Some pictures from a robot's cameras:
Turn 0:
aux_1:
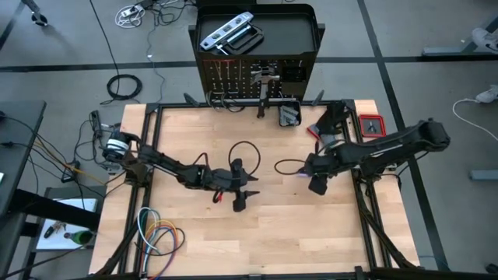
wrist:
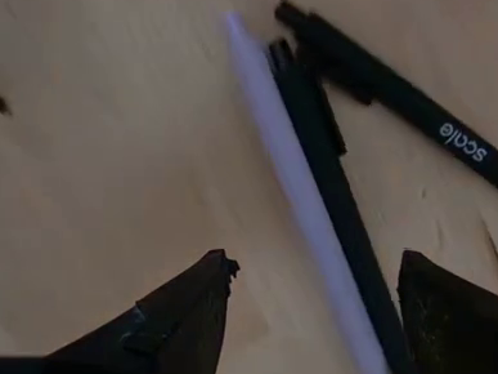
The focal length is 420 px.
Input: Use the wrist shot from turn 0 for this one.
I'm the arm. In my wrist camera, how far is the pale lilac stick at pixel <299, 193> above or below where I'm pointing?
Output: 3 mm up.
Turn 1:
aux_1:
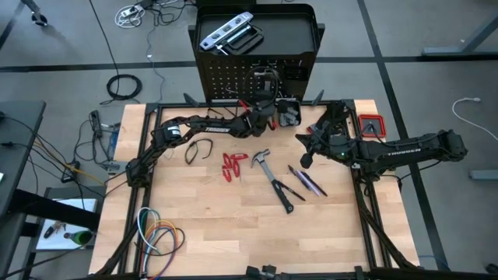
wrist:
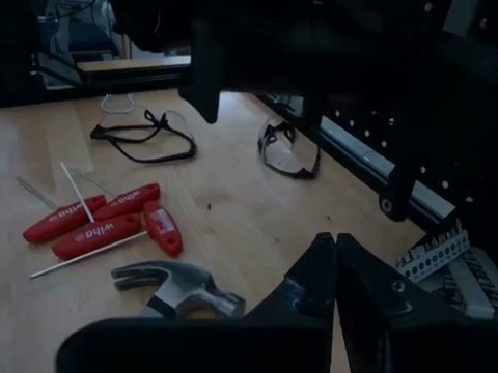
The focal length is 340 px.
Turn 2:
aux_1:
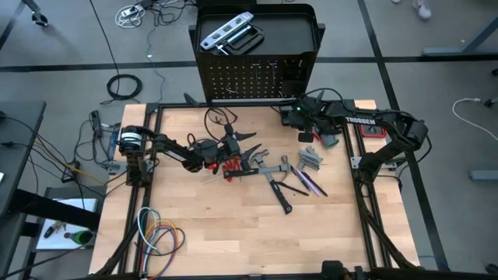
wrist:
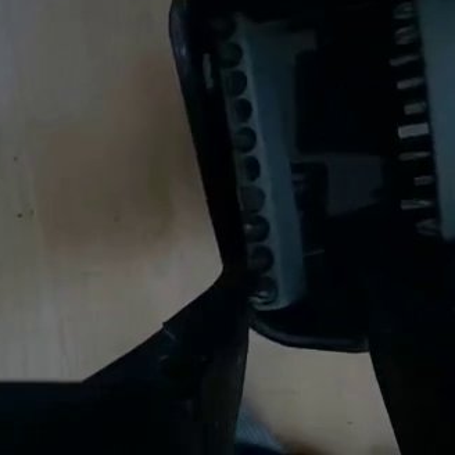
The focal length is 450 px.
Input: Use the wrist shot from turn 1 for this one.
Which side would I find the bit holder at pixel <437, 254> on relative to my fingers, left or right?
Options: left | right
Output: right
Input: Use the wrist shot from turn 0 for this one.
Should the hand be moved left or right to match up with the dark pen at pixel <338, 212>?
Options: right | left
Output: right
